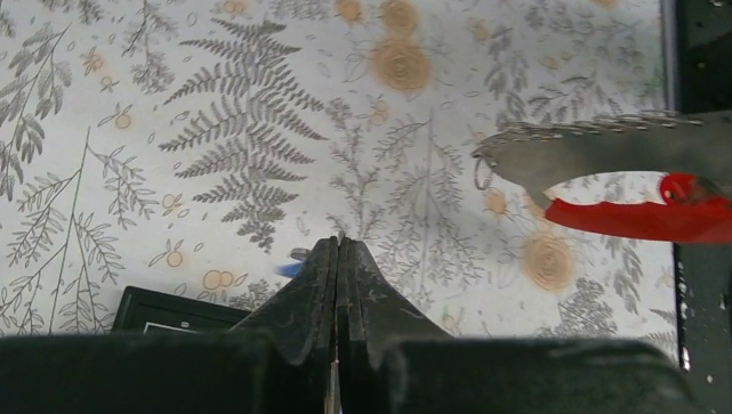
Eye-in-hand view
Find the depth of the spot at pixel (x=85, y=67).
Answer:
Approx. 28.5 centimetres
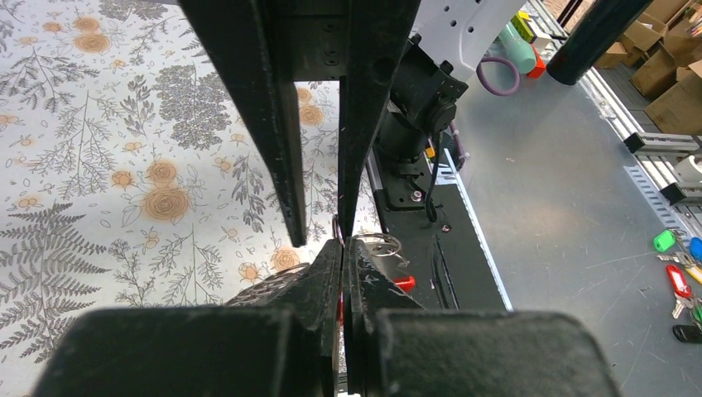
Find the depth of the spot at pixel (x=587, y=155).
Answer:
Approx. 59.9 centimetres
